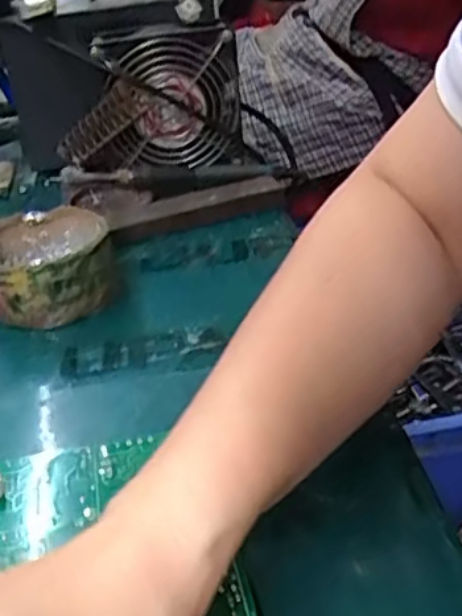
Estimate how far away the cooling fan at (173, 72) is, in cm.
61.0
